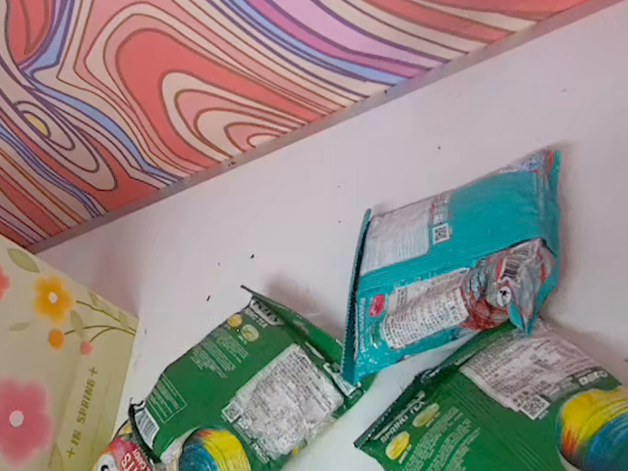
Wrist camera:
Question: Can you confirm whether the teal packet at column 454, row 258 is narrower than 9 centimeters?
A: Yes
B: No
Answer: B

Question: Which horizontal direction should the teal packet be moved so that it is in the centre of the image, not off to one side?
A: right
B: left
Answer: B

